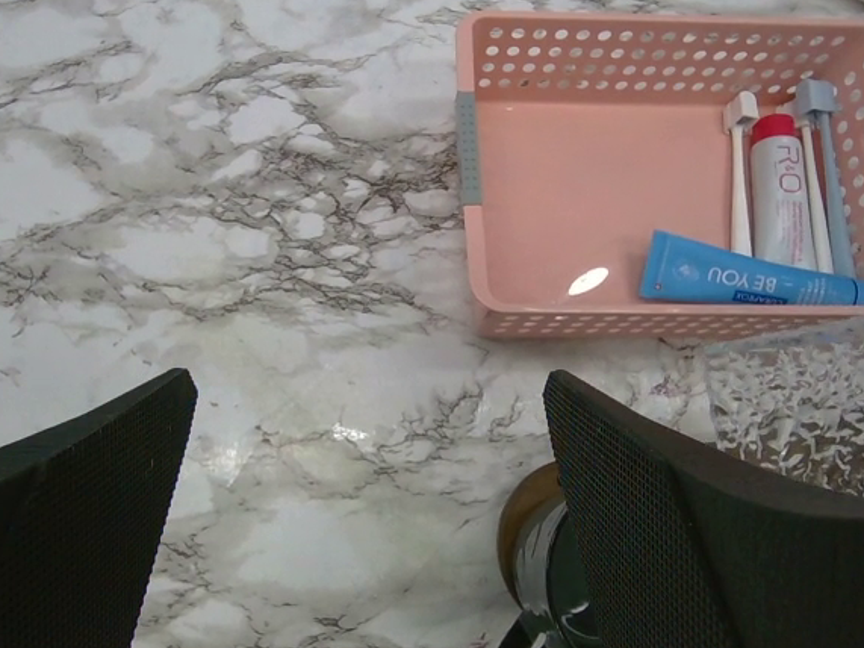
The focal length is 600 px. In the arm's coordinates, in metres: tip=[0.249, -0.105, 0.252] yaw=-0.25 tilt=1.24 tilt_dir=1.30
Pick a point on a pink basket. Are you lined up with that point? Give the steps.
Pink basket: at (593, 146)
Going straight down, the gripper lands at: (369, 474)
Offset right in the picture ≈ 0.169 m
Offset up in the picture ≈ 0.241 m
Picture right, in the arm's axes = (cos(yaw), sin(yaw)) = (cos(-0.25), sin(-0.25)) = (0.969, -0.247)
Picture up, in the arm's axes = (-sin(yaw), cos(yaw)) = (0.247, 0.969)
Move = offset right × picture right + offset up × picture up = 0.169 × (0.969, -0.247) + 0.241 × (0.247, 0.969) = (0.223, 0.192) m
New position = tip + move = (0.249, -0.105) + (0.223, 0.192) = (0.472, 0.087) m
Length of the move = √(0.223² + 0.192²) = 0.294 m
Lined up (within 0.02 m)? 0.294 ≥ 0.02, so no
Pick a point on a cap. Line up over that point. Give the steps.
Cap: at (772, 126)
Going straight down, the gripper lands at: (369, 474)
Offset right in the picture ≈ 0.292 m
Offset up in the picture ≈ 0.241 m
Picture right, in the arm's axes = (cos(yaw), sin(yaw)) = (cos(-0.25), sin(-0.25)) = (0.969, -0.247)
Picture up, in the arm's axes = (-sin(yaw), cos(yaw)) = (0.247, 0.969)
Move = offset right × picture right + offset up × picture up = 0.292 × (0.969, -0.247) + 0.241 × (0.247, 0.969) = (0.342, 0.161) m
New position = tip + move = (0.249, -0.105) + (0.342, 0.161) = (0.591, 0.056) m
Length of the move = √(0.342² + 0.161²) = 0.378 m
Lined up to begin with (within 0.02 m)? 0.378 ≥ 0.02, so no
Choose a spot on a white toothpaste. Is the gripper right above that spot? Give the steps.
White toothpaste: at (778, 180)
Going straight down, the gripper lands at: (369, 474)
Offset right in the picture ≈ 0.287 m
Offset up in the picture ≈ 0.196 m
Picture right, in the arm's axes = (cos(yaw), sin(yaw)) = (cos(-0.25), sin(-0.25)) = (0.969, -0.247)
Picture up, in the arm's axes = (-sin(yaw), cos(yaw)) = (0.247, 0.969)
Move = offset right × picture right + offset up × picture up = 0.287 × (0.969, -0.247) + 0.196 × (0.247, 0.969) = (0.327, 0.119) m
New position = tip + move = (0.249, -0.105) + (0.327, 0.119) = (0.576, 0.014) m
Length of the move = √(0.327² + 0.119²) = 0.348 m
Lined up (within 0.02 m)? 0.348 ≥ 0.02, so no
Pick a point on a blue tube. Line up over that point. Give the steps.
Blue tube: at (687, 270)
Going straight down, the gripper lands at: (369, 474)
Offset right in the picture ≈ 0.211 m
Offset up in the picture ≈ 0.127 m
Picture right, in the arm's axes = (cos(yaw), sin(yaw)) = (cos(-0.25), sin(-0.25)) = (0.969, -0.247)
Picture up, in the arm's axes = (-sin(yaw), cos(yaw)) = (0.247, 0.969)
Move = offset right × picture right + offset up × picture up = 0.211 × (0.969, -0.247) + 0.127 × (0.247, 0.969) = (0.236, 0.071) m
New position = tip + move = (0.249, -0.105) + (0.236, 0.071) = (0.485, -0.034) m
Length of the move = √(0.236² + 0.071²) = 0.246 m
Lined up to begin with (within 0.02 m)? 0.246 ≥ 0.02, so no
